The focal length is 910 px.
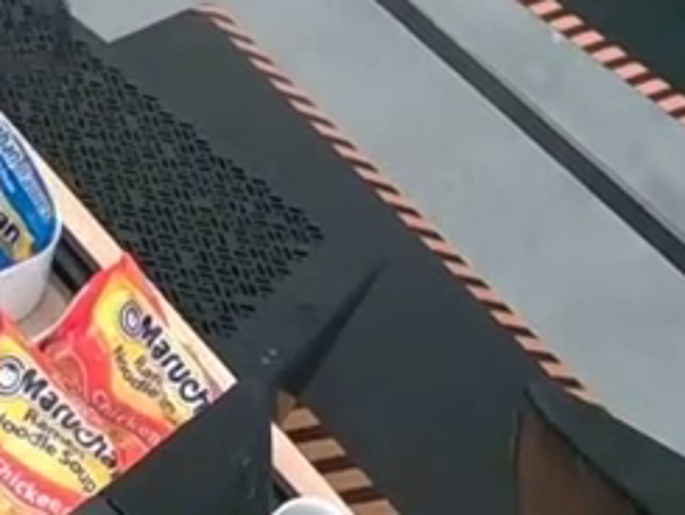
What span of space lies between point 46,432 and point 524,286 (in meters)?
1.441

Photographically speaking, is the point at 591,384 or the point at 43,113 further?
the point at 591,384

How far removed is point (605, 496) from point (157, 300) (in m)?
0.426

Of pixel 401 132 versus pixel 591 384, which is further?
pixel 401 132

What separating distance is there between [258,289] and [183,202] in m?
0.129

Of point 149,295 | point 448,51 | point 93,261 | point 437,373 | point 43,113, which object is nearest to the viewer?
point 149,295

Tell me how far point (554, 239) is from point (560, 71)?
50.2 cm

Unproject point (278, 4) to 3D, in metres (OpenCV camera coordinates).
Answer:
(-0.146, -0.567, 2.031)

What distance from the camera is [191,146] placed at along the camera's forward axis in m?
1.015

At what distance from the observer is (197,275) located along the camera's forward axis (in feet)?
3.053

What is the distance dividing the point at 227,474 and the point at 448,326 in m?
1.598

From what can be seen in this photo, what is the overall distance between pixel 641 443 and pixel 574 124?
82.02 inches

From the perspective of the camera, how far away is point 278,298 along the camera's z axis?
37.16 inches

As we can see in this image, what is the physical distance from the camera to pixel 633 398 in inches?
67.85

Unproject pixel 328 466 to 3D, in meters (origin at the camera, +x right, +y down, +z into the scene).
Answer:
(-0.023, 0.335, 1.447)

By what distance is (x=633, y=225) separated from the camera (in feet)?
6.447

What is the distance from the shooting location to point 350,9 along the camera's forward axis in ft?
6.854

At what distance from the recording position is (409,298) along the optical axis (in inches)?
65.74

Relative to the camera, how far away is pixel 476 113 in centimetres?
201.8

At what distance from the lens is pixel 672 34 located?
2.352 m

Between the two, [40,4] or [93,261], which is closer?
[93,261]

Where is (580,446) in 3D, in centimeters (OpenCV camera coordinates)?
(2.2, 1.8, 8.6)

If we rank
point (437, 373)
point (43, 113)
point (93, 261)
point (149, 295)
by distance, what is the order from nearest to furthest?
point (149, 295) < point (93, 261) < point (43, 113) < point (437, 373)
